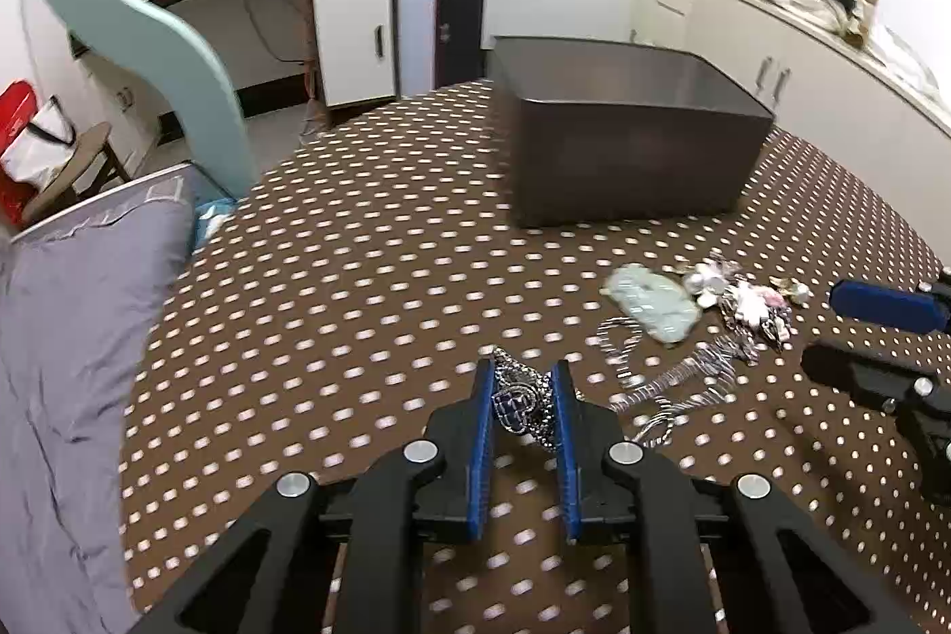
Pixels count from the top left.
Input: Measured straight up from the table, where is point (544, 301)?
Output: Approximately 0 mm
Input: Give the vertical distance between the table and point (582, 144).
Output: Approximately 45 mm
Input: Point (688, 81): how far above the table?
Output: Approximately 45 mm
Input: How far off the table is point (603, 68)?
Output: Approximately 47 mm
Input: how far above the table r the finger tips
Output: Approximately 15 mm
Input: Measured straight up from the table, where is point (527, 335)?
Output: Approximately 0 mm
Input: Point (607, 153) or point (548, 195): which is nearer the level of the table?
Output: Point (548, 195)
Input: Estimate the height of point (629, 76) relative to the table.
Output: Approximately 43 mm
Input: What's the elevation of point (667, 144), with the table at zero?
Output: Approximately 46 mm
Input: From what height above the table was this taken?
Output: Approximately 135 mm
